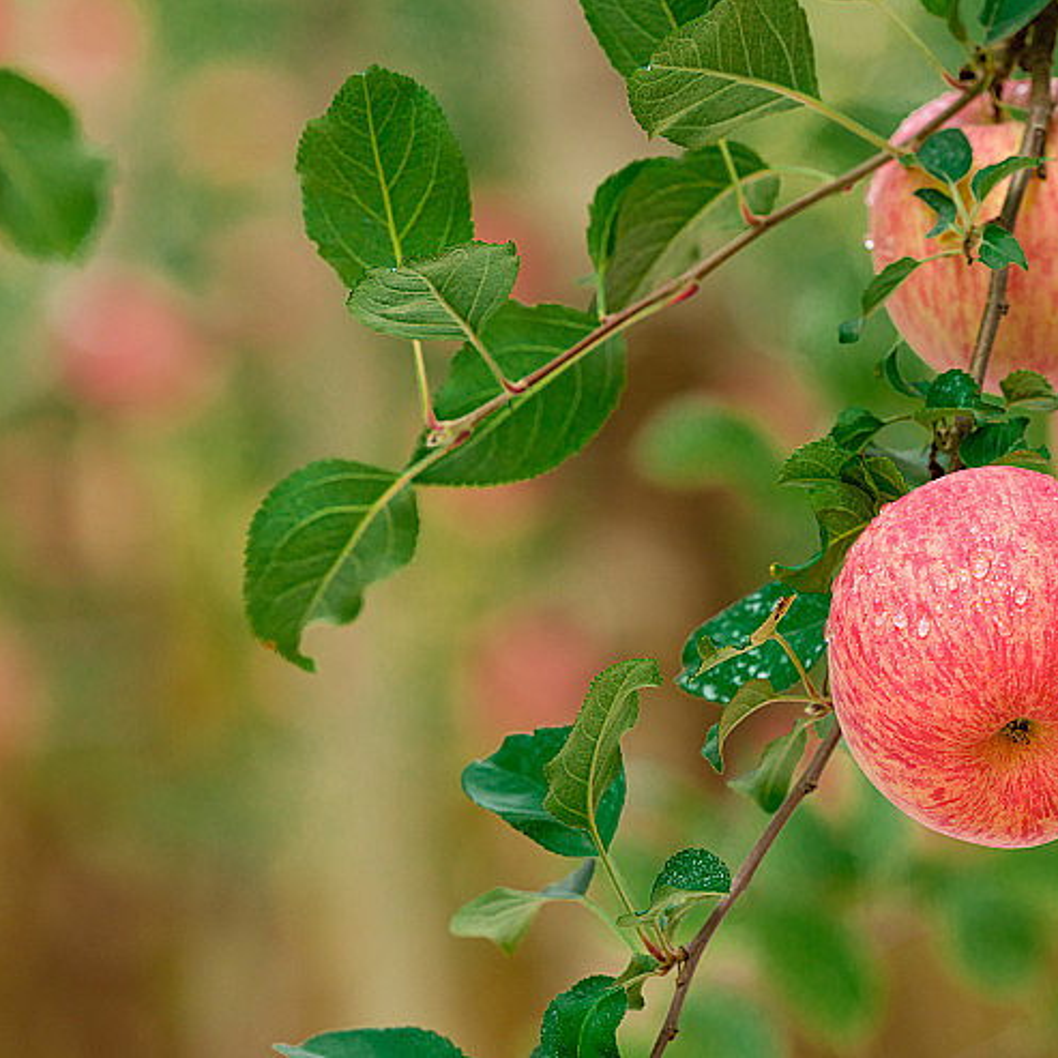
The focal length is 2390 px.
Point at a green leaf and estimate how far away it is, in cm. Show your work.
Position in the image: (383, 177)
Edge pixels: (378, 67), (385, 265)
Size in pixels = √((385 - 378)² + (265 - 67)²) = 198 px
True size ≈ 4.7 cm
Distance = focal length × true size / size in pixels = 2390 × 4.7 / 198 = 56.7 cm
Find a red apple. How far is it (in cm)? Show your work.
Position in the image: (994, 655)
Edge pixels: (973, 471), (1016, 844)
Size in pixels = √((1016 - 973)² + (844 - 471)²) = 375 px
True size ≈ 8.4 cm
Distance = focal length × true size / size in pixels = 2390 × 8.4 / 375 = 53.5 cm
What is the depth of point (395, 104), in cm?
56.1
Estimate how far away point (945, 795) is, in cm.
54.6
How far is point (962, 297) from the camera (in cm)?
60.8
